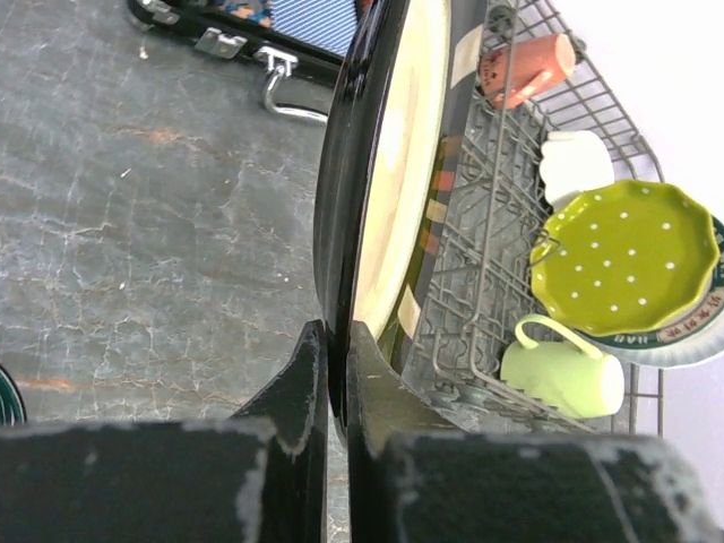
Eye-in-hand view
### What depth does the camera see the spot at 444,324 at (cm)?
49.7 cm.

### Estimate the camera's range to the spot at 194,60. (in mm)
346 mm.

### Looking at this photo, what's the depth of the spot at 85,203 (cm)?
28.6 cm.

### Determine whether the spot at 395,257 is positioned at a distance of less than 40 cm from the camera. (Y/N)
Y.

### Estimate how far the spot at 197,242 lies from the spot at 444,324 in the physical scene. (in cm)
26.6 cm.

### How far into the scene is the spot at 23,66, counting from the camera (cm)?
27.3 cm.

